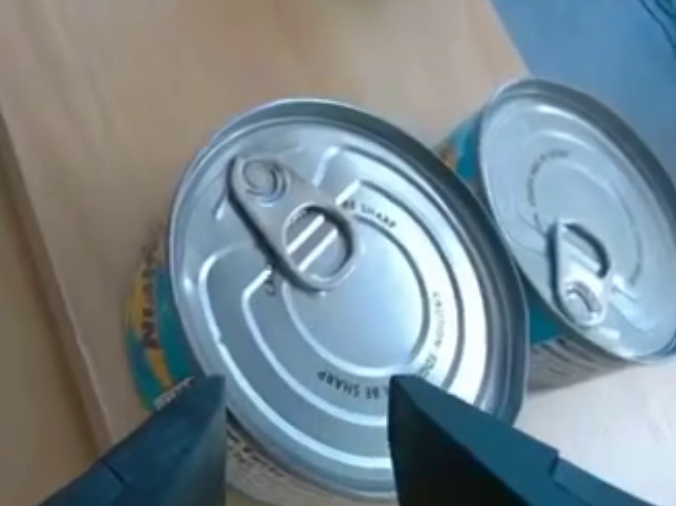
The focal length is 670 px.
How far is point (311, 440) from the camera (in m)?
0.117
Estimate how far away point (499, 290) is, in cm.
15.3
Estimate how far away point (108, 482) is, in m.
0.069
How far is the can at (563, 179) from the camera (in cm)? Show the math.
Real size ≈ 8.2 cm
Endpoints: (525, 79), (634, 363)
Size in the image = √((634 − 525)² + (363 − 79)²) = 304 px
Distance = focal length × real size ÷ size in the image = 670 × 8.2 ÷ 304 = 18.1 cm
